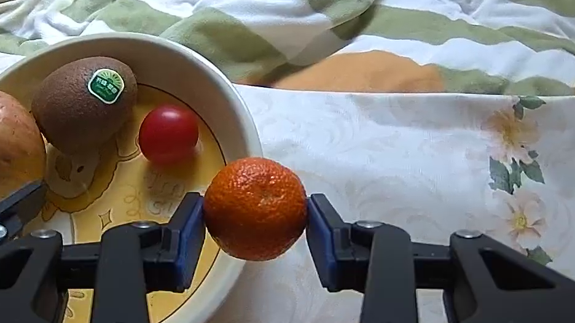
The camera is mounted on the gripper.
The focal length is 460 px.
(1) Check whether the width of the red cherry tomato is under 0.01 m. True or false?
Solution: false
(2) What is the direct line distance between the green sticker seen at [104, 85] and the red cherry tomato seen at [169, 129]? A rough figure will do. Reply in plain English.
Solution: About 0.04 m.
